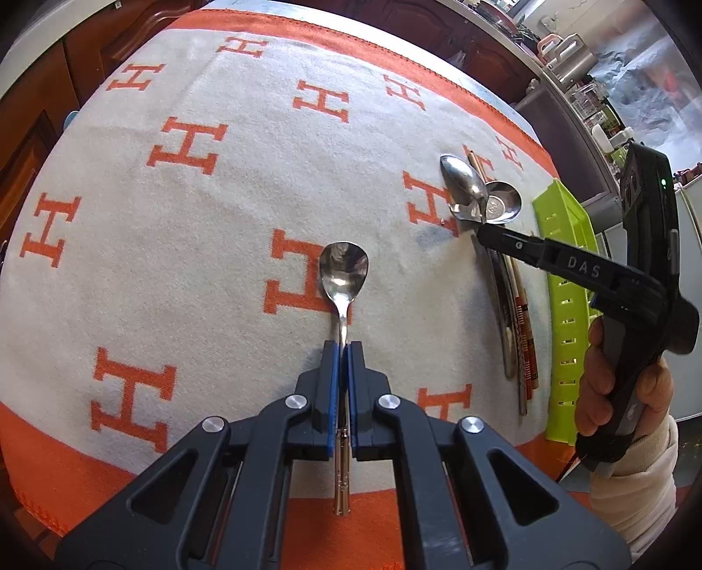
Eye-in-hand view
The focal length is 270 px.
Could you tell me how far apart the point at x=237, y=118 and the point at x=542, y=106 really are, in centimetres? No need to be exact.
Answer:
113 centimetres.
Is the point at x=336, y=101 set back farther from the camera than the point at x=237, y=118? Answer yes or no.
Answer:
Yes.
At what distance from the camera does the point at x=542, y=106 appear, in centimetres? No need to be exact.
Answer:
67 centimetres.
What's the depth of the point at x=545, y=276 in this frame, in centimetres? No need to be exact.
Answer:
23 centimetres.
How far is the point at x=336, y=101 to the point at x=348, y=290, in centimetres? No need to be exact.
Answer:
16 centimetres.
